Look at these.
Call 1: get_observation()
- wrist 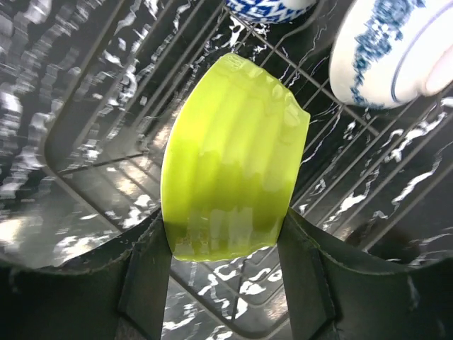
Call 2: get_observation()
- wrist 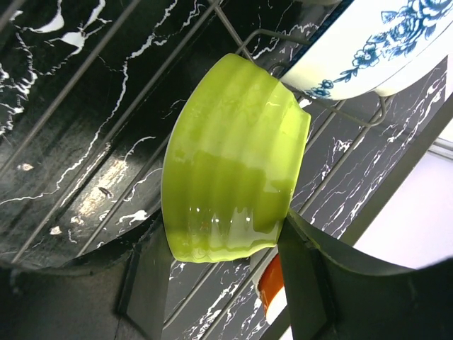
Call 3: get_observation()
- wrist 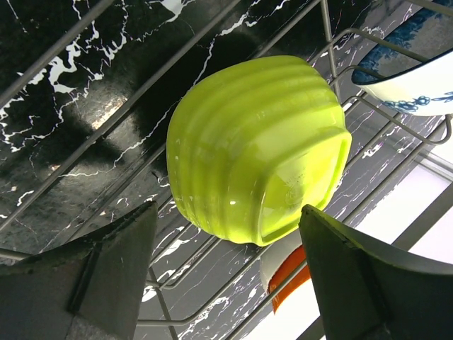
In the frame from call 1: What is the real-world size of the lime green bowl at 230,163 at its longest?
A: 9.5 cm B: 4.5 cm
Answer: A
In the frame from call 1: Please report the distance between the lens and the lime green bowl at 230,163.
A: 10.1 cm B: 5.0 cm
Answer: A
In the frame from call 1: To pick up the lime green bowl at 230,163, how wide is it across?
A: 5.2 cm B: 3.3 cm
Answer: A
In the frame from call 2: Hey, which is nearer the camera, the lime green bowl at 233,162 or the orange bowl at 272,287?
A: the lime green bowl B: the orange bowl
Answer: A
